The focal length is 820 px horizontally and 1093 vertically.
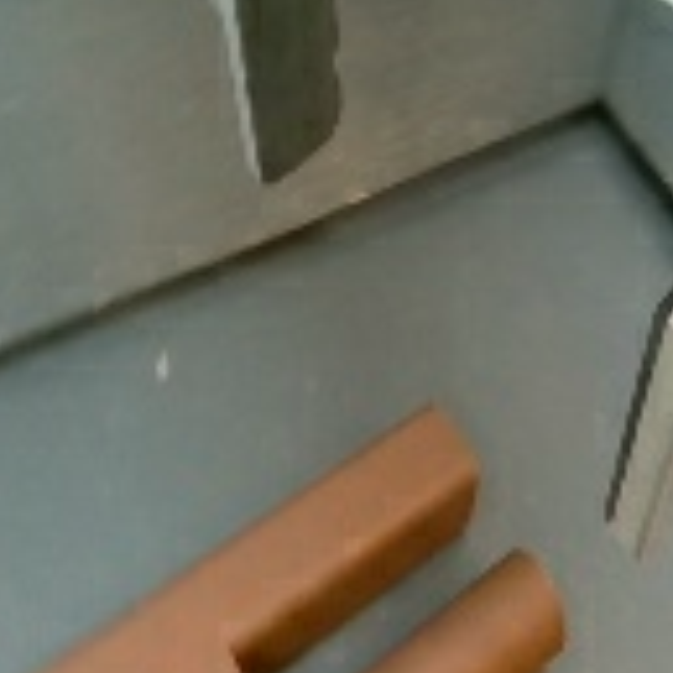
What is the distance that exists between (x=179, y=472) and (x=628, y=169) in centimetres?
19.1

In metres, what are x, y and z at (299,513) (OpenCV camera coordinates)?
(-0.009, 0.035, 0.211)

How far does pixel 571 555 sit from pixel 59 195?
0.576 ft

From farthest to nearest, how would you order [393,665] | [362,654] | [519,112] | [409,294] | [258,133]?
[519,112], [409,294], [362,654], [393,665], [258,133]

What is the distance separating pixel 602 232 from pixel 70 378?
0.19 m

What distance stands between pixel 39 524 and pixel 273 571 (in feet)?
0.26

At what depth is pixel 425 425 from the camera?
22.4 cm

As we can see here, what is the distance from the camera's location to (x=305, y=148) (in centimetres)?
16.8

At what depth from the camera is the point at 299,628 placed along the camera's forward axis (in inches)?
8.11

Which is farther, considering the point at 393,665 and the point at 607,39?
the point at 607,39

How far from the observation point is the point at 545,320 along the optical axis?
0.28m

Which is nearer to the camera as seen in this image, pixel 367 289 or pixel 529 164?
pixel 367 289

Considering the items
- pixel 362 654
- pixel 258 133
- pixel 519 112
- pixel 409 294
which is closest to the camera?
pixel 258 133

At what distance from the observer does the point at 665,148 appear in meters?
0.30

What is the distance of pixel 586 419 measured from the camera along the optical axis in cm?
25.4

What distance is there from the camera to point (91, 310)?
26.7 cm

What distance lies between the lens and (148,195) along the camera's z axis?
0.27 meters

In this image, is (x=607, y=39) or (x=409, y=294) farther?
(x=607, y=39)

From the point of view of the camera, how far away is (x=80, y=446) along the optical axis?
0.25 meters

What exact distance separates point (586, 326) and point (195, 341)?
13.1 centimetres

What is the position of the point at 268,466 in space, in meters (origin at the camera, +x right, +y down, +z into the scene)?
(-0.020, 0.030, 0.247)

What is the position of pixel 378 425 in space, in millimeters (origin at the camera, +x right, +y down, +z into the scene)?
(13, 21, 254)
